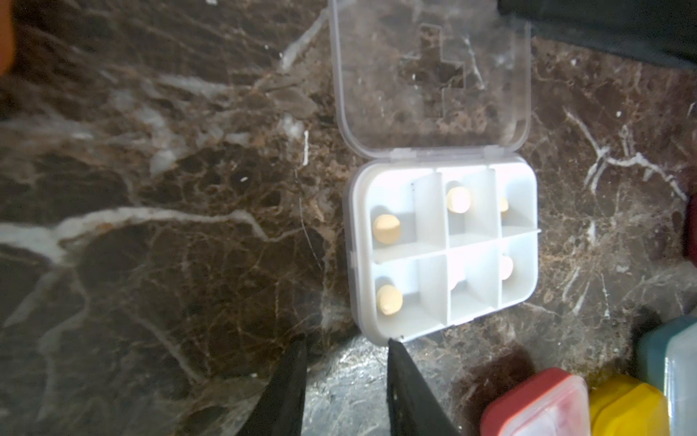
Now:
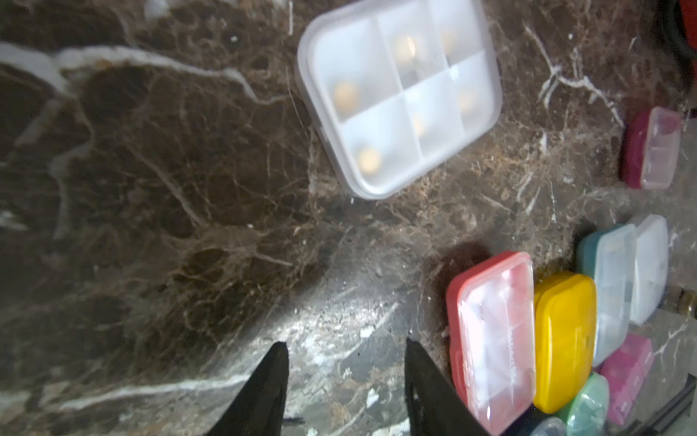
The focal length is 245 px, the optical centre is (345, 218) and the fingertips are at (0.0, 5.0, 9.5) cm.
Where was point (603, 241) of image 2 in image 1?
[674, 345]
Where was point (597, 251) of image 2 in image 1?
[666, 357]
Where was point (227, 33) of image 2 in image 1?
[236, 175]
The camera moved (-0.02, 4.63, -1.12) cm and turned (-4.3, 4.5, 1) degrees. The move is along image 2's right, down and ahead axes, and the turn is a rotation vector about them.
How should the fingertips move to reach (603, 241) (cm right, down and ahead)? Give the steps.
Match in image 1: (674, 345)
Lens distortion: small, but non-square pixels can throw off triangulation
Depth by eye: about 20.3 cm
Right of the camera: about 21.6 cm
Down from the camera: about 1.8 cm
Offset = (right, down, depth) - fingertips = (21.6, 1.8, 20.3) - (0.0, 5.0, 9.5) = (21.6, -3.2, 10.8) cm
Between the fingers? no
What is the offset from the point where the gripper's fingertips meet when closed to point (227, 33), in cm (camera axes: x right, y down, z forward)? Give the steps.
Match in image 1: (236, 175)
Lens distortion: small
Corrected for the turn = (236, 175) rotated by (4.3, -4.5, -1) degrees = (209, 156)
Parallax in y = 156 - 33 = 123 px
Pixels from centre = 156 - 218 = -62 px
Depth = (focal length * move down - pixels from centre * move ahead) / parallax = (245 * 4.63 - (-62) * (-1.12)) / 123 = (1134.35 - 69.44) / 123 = 1064.91 / 123 = 8.7 cm
Right of the camera: about -4.2 cm
Down from the camera: about -6.2 cm
Offset = (right, down, depth) - fingertips = (-4.2, -6.2, 8.7) - (0.0, 5.0, 9.5) = (-4.2, -11.2, -0.8) cm
Between the fingers? no
